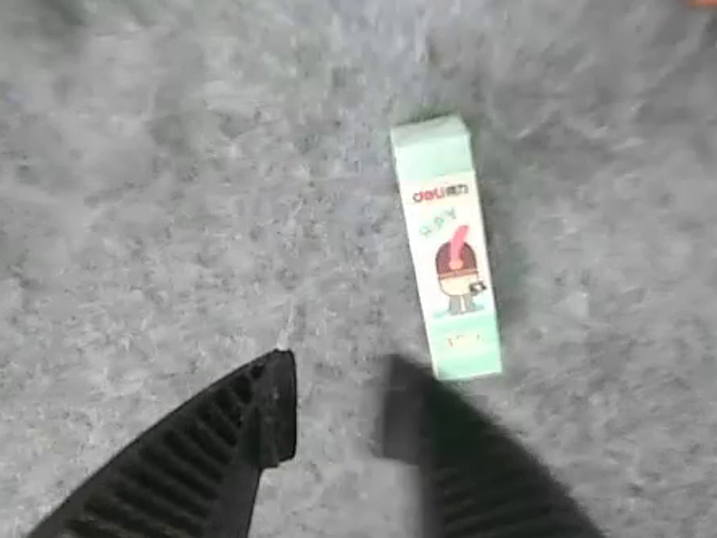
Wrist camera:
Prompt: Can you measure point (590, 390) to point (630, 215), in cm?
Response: It's about 4.9 cm.

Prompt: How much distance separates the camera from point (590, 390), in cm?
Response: Its depth is about 19.0 cm.

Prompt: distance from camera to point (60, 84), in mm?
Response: 159 mm from the camera.

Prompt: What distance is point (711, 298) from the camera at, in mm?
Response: It's roughly 178 mm from the lens.

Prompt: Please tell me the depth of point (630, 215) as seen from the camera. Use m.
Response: Maybe 0.169 m.

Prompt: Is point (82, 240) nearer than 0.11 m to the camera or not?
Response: no

